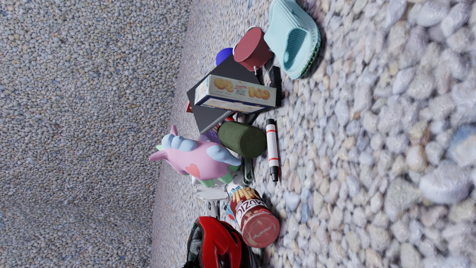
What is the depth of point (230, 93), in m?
0.713
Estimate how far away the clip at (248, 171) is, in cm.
81.7
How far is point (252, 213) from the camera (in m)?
0.640
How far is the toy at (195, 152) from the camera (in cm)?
84.2
